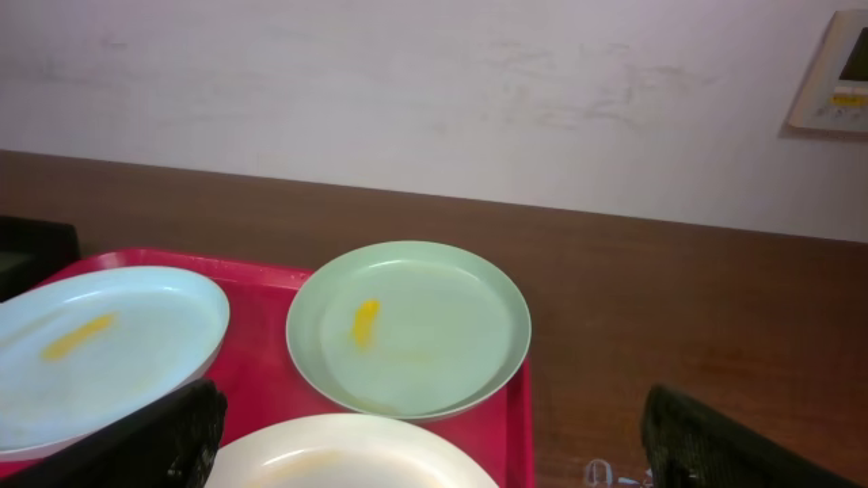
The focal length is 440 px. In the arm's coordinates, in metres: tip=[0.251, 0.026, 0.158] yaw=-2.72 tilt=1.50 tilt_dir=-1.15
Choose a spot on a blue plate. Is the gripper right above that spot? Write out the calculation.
Blue plate: pixel (94, 355)
Spot straight below the gripper: below the picture
Offset right in the picture ≈ -0.243 m
Offset up in the picture ≈ 0.174 m
Picture right, in the arm's axes = (cos(yaw), sin(yaw)) = (cos(-2.72), sin(-2.72)) = (-0.912, -0.409)
Picture up, in the arm's axes = (-sin(yaw), cos(yaw)) = (0.409, -0.912)
Move = offset right · picture right + offset up · picture up = -0.243 · (-0.912, -0.409) + 0.174 · (0.409, -0.912) = (0.293, -0.059) m
Goal = tip + move = (0.251, 0.026) + (0.293, -0.059) = (0.544, -0.033) m
Length of the move = √(0.293² + (-0.059)²) = 0.299 m
Lined up (within 0.02 m)? 0.299 ≥ 0.02, so no
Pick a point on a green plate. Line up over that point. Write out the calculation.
Green plate: pixel (406, 326)
Spot straight below the gripper: below the picture
Offset right in the picture ≈ -0.014 m
Offset up in the picture ≈ 0.217 m
Picture right, in the arm's axes = (cos(yaw), sin(yaw)) = (cos(-2.72), sin(-2.72)) = (-0.912, -0.409)
Picture up, in the arm's axes = (-sin(yaw), cos(yaw)) = (0.409, -0.912)
Move = offset right · picture right + offset up · picture up = -0.014 · (-0.912, -0.409) + 0.217 · (0.409, -0.912) = (0.102, -0.192) m
Goal = tip + move = (0.251, 0.026) + (0.102, -0.192) = (0.353, -0.166) m
Length of the move = √(0.102² + (-0.192)²) = 0.217 m
Lined up to begin with (within 0.02 m)? 0.217 ≥ 0.02, so no
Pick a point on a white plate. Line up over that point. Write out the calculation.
White plate: pixel (356, 456)
Spot straight below the gripper: below the picture
Offset right in the picture ≈ -0.036 m
Offset up in the picture ≈ 0.095 m
Picture right, in the arm's axes = (cos(yaw), sin(yaw)) = (cos(-2.72), sin(-2.72)) = (-0.912, -0.409)
Picture up, in the arm's axes = (-sin(yaw), cos(yaw)) = (0.409, -0.912)
Move = offset right · picture right + offset up · picture up = -0.036 · (-0.912, -0.409) + 0.095 · (0.409, -0.912) = (0.072, -0.072) m
Goal = tip + move = (0.251, 0.026) + (0.072, -0.072) = (0.323, -0.046) m
Length of the move = √(0.072² + (-0.072)²) = 0.102 m
Lined up to begin with (within 0.02 m)? 0.102 ≥ 0.02, so no
